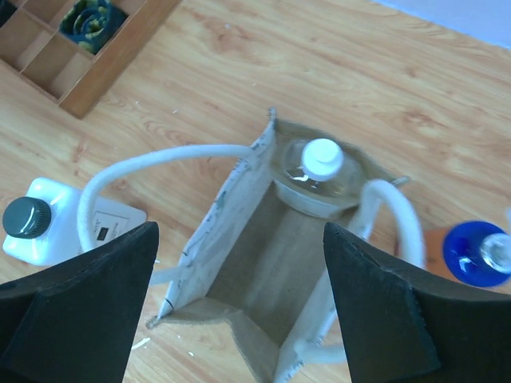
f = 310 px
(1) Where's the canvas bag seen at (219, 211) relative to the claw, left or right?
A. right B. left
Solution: B
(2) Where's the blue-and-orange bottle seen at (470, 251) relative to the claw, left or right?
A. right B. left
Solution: A
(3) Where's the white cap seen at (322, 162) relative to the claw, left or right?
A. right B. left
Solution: A
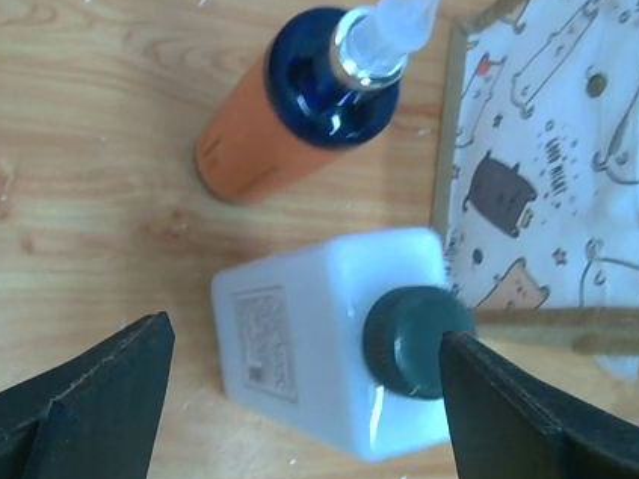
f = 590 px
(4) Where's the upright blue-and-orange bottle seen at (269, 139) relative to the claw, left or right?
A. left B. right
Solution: A
